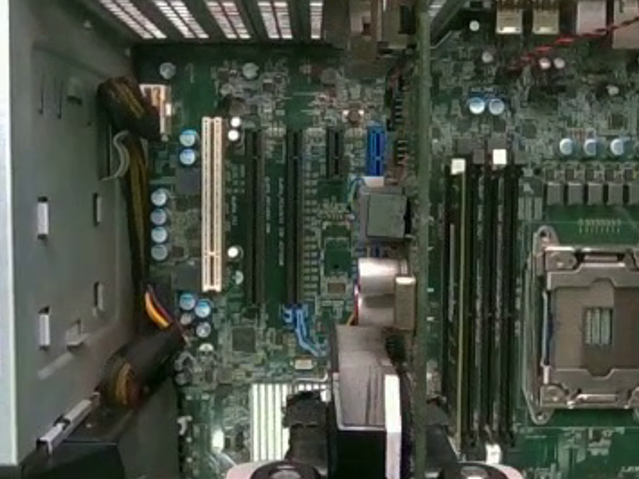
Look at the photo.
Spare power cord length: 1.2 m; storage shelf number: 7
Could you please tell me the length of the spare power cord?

1.2 m

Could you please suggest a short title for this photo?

Inside a desktop computer case

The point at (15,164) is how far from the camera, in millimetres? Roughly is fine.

I'd estimate 220 millimetres.

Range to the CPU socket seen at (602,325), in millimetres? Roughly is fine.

It's roughly 365 millimetres from the lens.

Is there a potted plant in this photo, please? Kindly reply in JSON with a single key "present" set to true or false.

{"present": false}

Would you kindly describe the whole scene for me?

The photo looks into an open metal computer case with a green circuit board inside. Expansion slots, upright memory slots and a processor socket are visible, with bundled cables on the left. Part of a gripper reaches in from the bottom edge.

